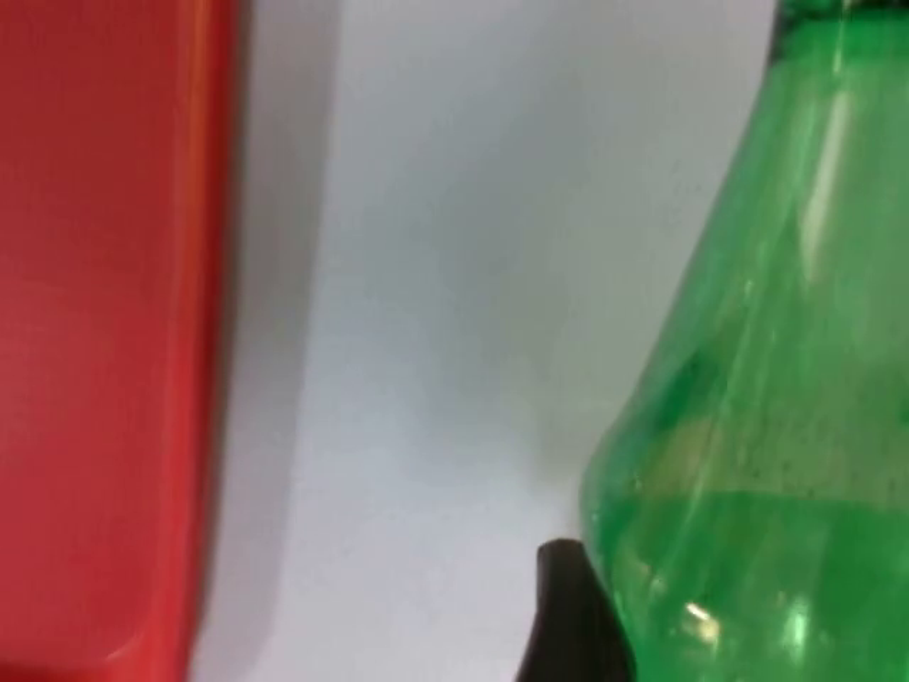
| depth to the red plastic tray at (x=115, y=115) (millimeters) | 138 |
